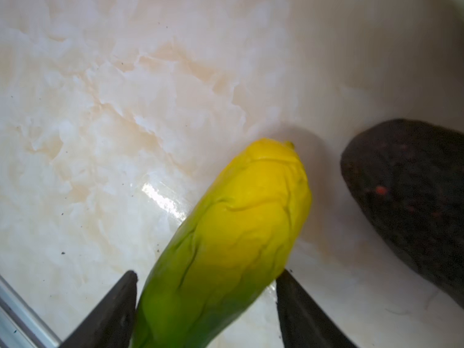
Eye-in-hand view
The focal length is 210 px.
**In pixel coordinates, is x of the green-yellow fruit at (230, 234) minus x of the dark avocado at (428, 202) positive or negative? Format: JSON**
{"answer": "negative"}

**A speaker who always confuses left and right asks for 'the right one' of the green-yellow fruit at (230, 234) and the dark avocado at (428, 202) in this picture. Which do they actually want, the dark avocado at (428, 202) or the green-yellow fruit at (230, 234)? Format: JSON**
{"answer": "the green-yellow fruit"}

